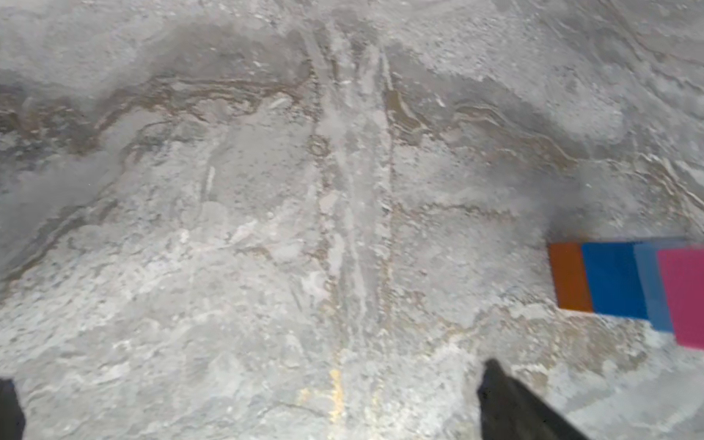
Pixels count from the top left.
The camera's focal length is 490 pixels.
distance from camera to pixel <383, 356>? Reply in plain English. Pixel <383, 356> lies at roughly 24.2 centimeters from the camera.
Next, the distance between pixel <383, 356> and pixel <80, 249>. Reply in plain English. A straight line from pixel <383, 356> to pixel <80, 249> would be 14.0 centimeters long.
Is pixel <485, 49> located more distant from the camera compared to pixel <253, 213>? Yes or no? yes
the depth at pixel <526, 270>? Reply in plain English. Seen from the camera, pixel <526, 270> lies at a depth of 28.4 centimeters.
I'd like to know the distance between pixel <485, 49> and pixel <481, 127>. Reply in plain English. Straight-line distance, pixel <485, 49> to pixel <481, 127>: 4.3 centimeters.
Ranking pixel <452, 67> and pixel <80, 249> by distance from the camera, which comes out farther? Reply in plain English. For pixel <452, 67> versus pixel <80, 249>, the deeper object is pixel <452, 67>.
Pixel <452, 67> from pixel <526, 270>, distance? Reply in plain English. The real-world distance between pixel <452, 67> and pixel <526, 270> is approximately 10.5 centimeters.
